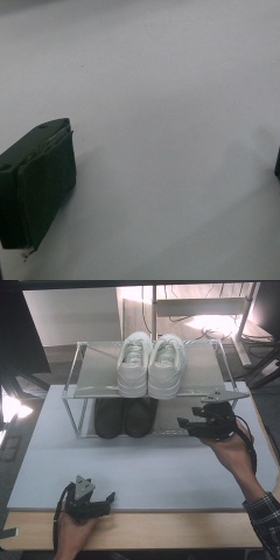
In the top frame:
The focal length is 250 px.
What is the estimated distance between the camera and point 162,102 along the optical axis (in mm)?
125

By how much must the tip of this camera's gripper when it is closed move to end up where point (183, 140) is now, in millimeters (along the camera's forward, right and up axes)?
(5, 6, -5)

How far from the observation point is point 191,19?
0.163 m

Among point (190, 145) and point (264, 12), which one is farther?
point (264, 12)

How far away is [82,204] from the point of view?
0.323 ft

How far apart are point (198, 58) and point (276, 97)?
1.84 inches

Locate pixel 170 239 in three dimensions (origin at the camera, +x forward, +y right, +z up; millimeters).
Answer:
(89, 11, -36)

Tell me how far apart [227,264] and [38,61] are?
13.6 centimetres

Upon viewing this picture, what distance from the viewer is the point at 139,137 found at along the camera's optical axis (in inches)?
4.50

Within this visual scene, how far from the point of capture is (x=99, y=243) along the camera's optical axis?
90 millimetres

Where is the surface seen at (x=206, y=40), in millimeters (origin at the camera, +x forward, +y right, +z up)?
(150, 41, 60)

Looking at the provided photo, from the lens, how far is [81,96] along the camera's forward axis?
12.9 centimetres

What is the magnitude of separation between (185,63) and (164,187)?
75mm

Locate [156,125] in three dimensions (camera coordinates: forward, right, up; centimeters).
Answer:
(11.7, 0.8, 0.7)

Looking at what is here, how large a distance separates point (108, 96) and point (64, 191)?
0.056 metres

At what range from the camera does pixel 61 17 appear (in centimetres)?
16.9

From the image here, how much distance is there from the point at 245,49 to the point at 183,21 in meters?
0.045

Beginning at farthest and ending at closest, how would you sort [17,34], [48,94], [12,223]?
1. [17,34]
2. [48,94]
3. [12,223]

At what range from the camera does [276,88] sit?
0.417ft

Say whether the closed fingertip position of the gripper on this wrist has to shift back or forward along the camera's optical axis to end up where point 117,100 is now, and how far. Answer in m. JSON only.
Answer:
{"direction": "forward", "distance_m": 0.020}

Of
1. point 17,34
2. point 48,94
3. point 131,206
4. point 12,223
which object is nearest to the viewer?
point 12,223

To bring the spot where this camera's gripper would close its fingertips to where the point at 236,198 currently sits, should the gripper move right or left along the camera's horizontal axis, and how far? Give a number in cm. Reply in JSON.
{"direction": "right", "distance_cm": 2.4}

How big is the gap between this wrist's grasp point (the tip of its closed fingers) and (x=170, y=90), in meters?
0.031

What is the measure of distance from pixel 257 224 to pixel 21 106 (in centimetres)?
11.7

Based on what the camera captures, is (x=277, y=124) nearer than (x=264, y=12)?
Yes

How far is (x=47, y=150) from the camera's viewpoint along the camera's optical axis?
7.5cm

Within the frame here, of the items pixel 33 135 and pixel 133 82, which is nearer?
pixel 33 135
